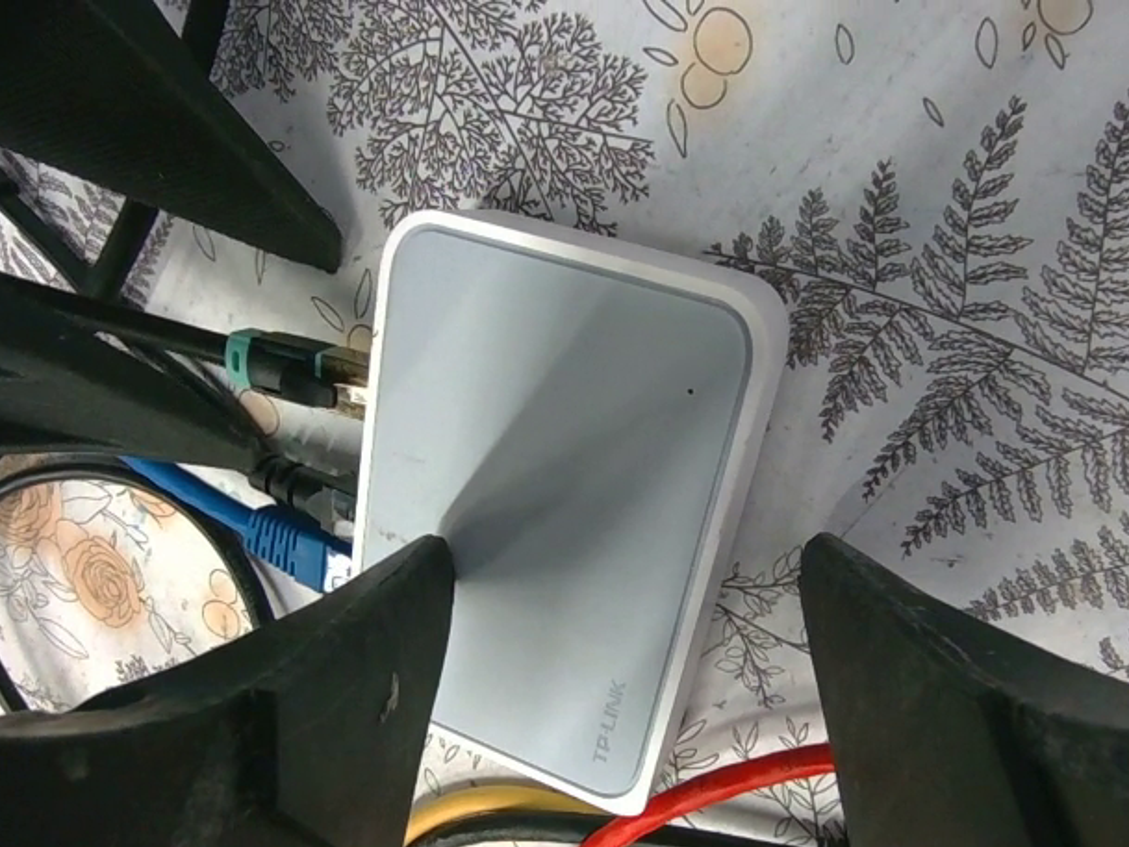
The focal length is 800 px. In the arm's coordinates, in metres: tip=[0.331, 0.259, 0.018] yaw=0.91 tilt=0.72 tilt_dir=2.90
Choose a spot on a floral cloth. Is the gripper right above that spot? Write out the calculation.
Floral cloth: pixel (1057, 199)
Going straight down, the gripper lands at: (626, 552)
Offset right in the image ≈ 0.068 m
Offset up in the image ≈ 0.062 m
Image right, in the arm's axes = (cos(yaw), sin(yaw)) = (cos(0.91), sin(0.91)) = (0.614, 0.790)
Image up, in the arm's axes = (-sin(yaw), cos(yaw)) = (-0.790, 0.614)
Move = offset right × image right + offset up × image up = 0.068 × (0.614, 0.790) + 0.062 × (-0.790, 0.614) = (-0.007, 0.092) m
Target = tip + move = (0.331, 0.259) + (-0.007, 0.092) = (0.324, 0.351) m
Length of the move = √((-0.007)² + 0.092²) = 0.092 m
Lined up (within 0.02 m)? 0.092 ≥ 0.02, so no
